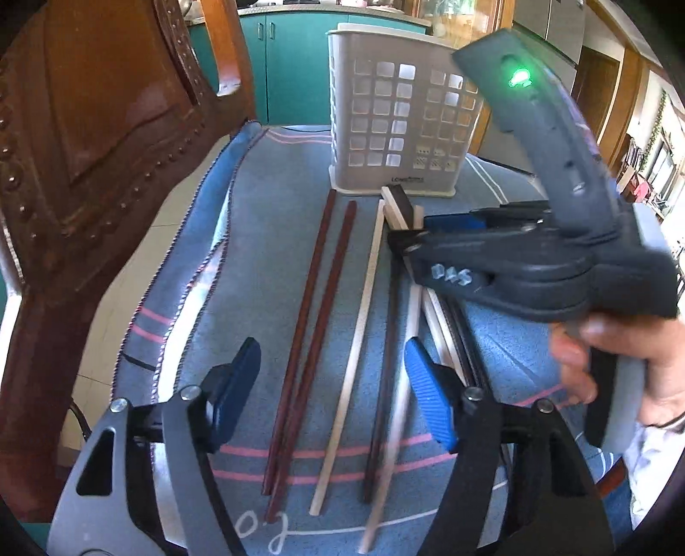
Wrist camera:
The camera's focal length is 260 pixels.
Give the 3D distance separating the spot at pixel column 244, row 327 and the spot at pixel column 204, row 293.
about 3.7 cm
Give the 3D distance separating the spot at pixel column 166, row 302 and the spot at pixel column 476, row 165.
about 37.2 cm
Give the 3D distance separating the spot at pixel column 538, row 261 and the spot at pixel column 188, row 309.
about 17.8 cm
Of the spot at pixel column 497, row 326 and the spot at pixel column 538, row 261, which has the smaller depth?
the spot at pixel column 538, row 261
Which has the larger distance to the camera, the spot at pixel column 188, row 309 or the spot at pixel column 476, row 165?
the spot at pixel column 476, row 165
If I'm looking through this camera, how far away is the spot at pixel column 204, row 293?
about 15.5 cm
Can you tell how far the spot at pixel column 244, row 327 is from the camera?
about 14.6 cm
